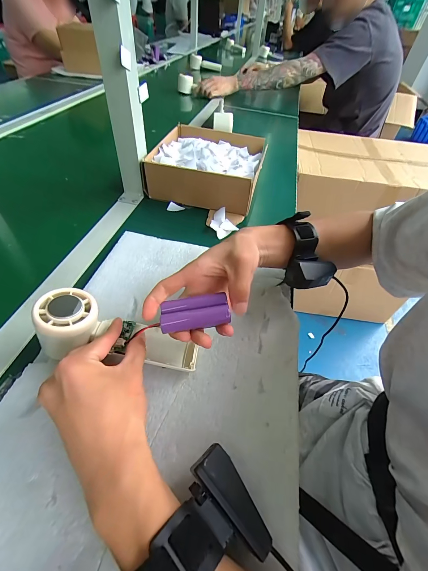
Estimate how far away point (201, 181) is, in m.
0.515
